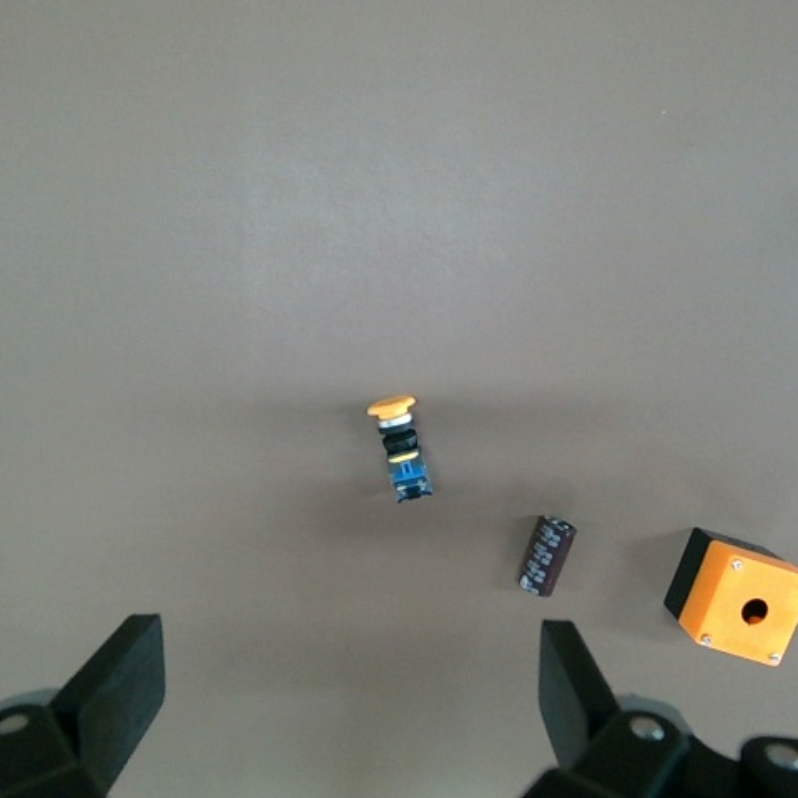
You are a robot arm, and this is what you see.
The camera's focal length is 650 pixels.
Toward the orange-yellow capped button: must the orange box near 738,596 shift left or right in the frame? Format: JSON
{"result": "left"}

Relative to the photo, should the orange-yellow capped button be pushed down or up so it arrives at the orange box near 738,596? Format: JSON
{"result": "down"}

